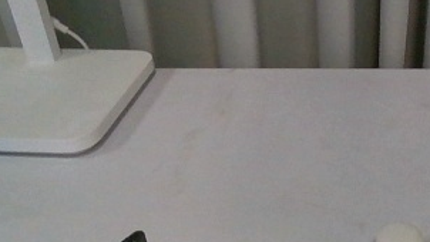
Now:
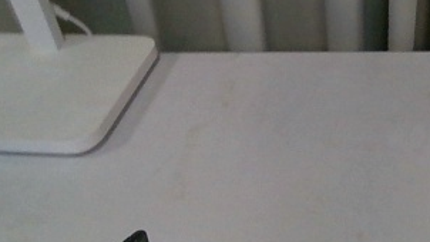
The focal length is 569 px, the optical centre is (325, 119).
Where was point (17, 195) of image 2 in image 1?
[12, 192]
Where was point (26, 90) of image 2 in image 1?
[22, 95]
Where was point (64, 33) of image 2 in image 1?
[61, 47]
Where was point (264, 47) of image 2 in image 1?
[258, 63]
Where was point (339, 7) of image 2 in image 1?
[332, 26]
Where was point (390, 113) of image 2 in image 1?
[385, 120]
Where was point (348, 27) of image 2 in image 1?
[340, 46]
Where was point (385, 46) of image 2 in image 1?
[376, 66]
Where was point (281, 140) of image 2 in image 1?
[278, 143]
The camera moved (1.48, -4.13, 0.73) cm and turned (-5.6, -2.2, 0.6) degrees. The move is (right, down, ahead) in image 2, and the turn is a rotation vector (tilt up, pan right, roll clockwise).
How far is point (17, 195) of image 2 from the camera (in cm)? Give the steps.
In image 1: (12, 192)
Lens distortion: small
Corrected for the turn = (12, 192) rotated by (5.6, 2.2, -0.6) degrees = (43, 138)
Disparity in y = 138 - 195 = -57 px
Pixels from centre = 138 - 119 = 19 px
Depth = (focal length * move down - pixels from centre * move ahead) / disparity = (569 * (-4.13) - 19 * 0.73) / (-57) = (-2349.97 - 13.87) / (-57) = -2363.84 / (-57) = 41.5 cm
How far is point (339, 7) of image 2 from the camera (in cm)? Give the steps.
In image 1: (332, 26)
Lens distortion: small
Corrected for the turn = (332, 26) rotated by (5.6, 2.2, -0.6) degrees = (353, -33)
Disparity in y = -33 - 7 = -40 px
Pixels from centre = -33 - 119 = -152 px
Depth = (focal length * move down - pixels from centre * move ahead) / disparity = (569 * (-4.13) - (-152) * 0.73) / (-40) = (-2349.97 - (-110.96)) / (-40) = -2239.01 / (-40) = 56.0 cm
